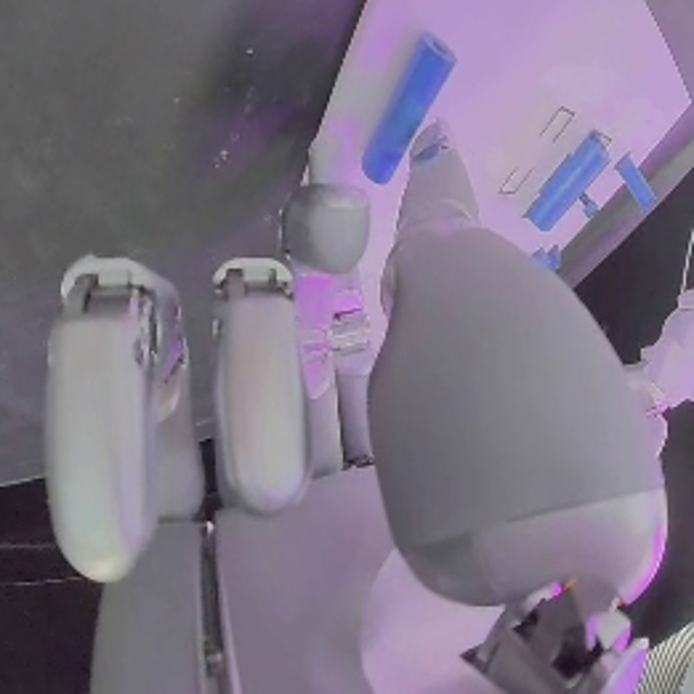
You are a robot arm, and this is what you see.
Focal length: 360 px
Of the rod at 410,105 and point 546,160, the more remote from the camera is point 546,160.
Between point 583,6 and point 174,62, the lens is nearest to point 174,62.
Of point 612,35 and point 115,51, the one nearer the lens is point 115,51.
